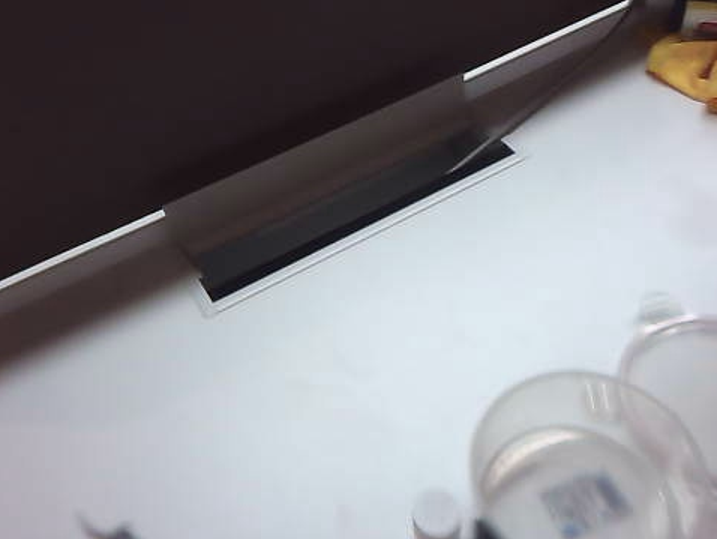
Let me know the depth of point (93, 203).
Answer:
around 66.0 centimetres
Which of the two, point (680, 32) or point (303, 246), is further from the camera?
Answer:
point (680, 32)
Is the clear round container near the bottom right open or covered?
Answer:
It looks open at the top.
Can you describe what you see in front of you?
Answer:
I see a white surface with a dark rectangular slot edged in white, next to a large dark panel across the top left. Clear round plastic items sit at the lower right, and something yellow is in the upper right corner. The view is somewhat blurry.
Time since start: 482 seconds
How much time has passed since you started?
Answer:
482 seconds
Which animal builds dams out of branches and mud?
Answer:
Beavers build dams out of branches and mud.
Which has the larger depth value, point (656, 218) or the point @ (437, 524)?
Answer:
point (656, 218)
